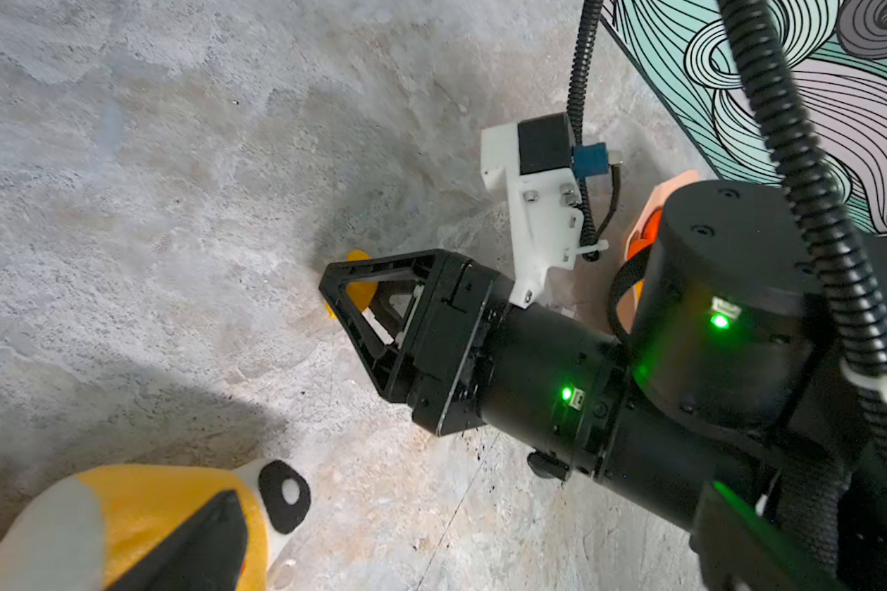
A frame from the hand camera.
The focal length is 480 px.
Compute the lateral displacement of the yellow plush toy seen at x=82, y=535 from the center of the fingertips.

Left: 122 mm

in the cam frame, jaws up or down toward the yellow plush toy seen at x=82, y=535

Down

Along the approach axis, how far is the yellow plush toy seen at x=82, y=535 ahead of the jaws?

34 mm

